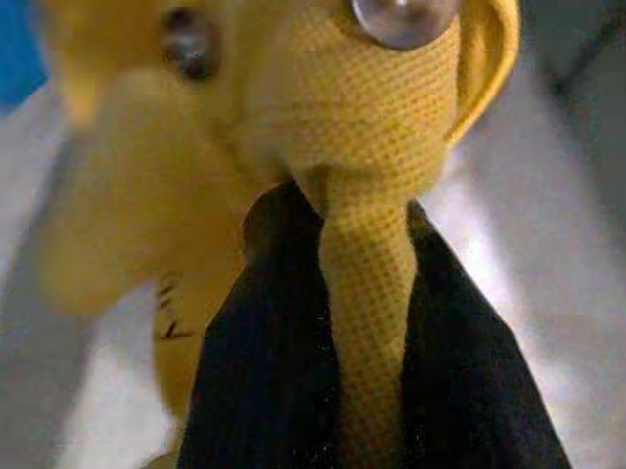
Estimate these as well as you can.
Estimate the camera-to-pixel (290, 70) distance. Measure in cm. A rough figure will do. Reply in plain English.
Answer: 6 centimetres from the camera.
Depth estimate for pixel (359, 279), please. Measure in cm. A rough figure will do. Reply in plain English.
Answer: Around 6 centimetres.
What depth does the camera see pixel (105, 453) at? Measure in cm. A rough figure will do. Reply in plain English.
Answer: The depth is 59 centimetres.
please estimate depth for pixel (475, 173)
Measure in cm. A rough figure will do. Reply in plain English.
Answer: It's about 73 centimetres away.
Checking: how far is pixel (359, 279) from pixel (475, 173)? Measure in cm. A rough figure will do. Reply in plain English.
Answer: It's about 70 centimetres.
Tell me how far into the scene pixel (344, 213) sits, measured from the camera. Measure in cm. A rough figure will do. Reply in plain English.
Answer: I'd estimate 6 centimetres.
